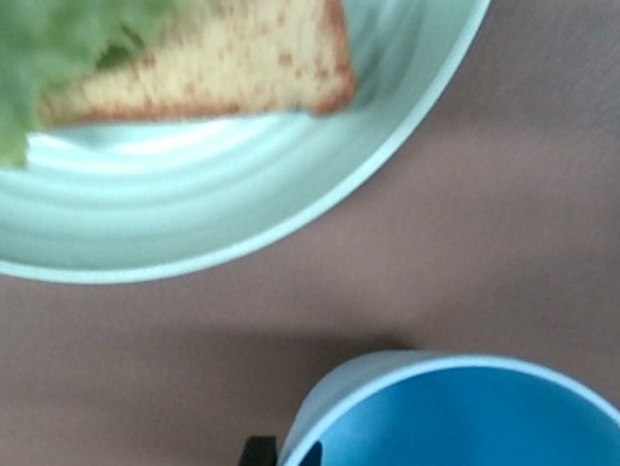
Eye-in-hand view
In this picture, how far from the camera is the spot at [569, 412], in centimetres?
15.2
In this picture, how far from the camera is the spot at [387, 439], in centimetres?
19.9
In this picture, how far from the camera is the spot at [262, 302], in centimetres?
19.4
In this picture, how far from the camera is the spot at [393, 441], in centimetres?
19.9
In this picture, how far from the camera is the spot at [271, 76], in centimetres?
15.3
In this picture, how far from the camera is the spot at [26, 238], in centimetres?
17.1
